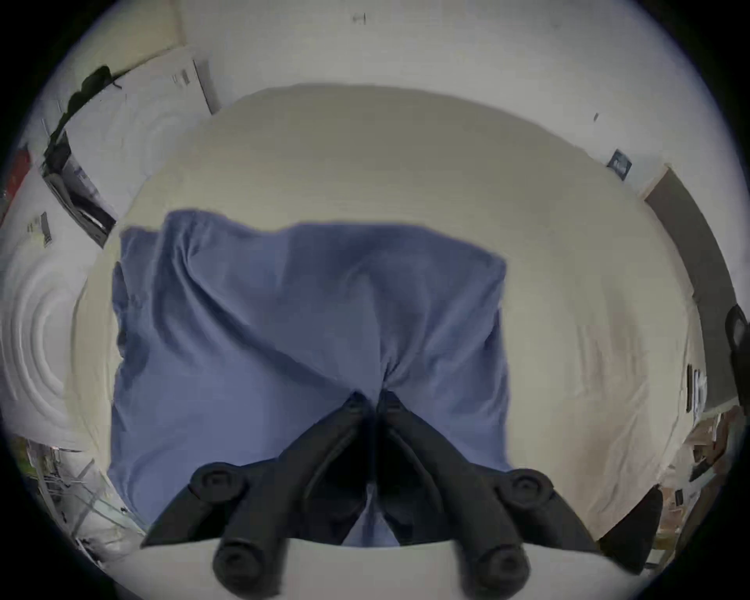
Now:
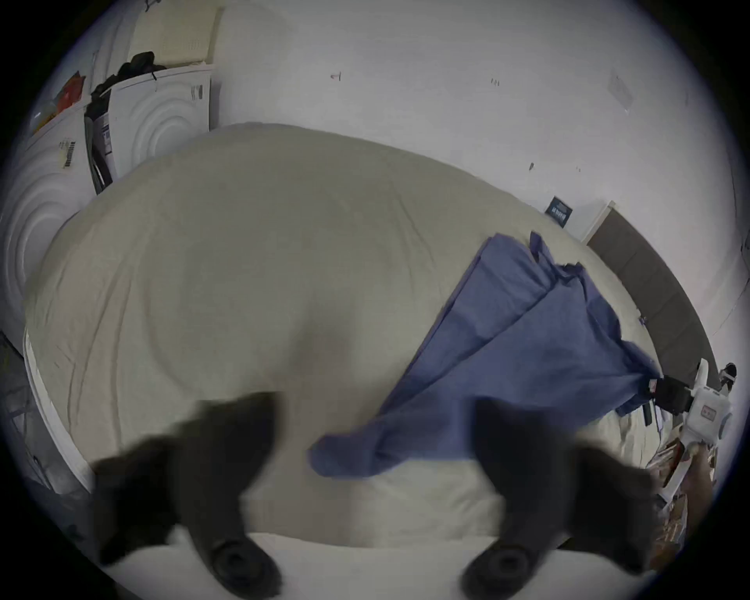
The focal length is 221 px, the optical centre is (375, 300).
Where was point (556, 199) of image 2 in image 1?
[617, 152]
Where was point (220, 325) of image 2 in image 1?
hidden
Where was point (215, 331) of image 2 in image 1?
hidden
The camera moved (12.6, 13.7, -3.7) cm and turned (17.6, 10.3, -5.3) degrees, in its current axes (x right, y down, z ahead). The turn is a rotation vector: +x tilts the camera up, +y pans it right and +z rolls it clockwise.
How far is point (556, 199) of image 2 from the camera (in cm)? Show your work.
Same point in image 1: (617, 152)
Lens distortion: too large to triangulate
Estimated depth: about 85.9 cm
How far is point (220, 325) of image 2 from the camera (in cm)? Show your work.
Same point in image 1: hidden, so can't triangulate
Estimated depth: about 16.2 cm
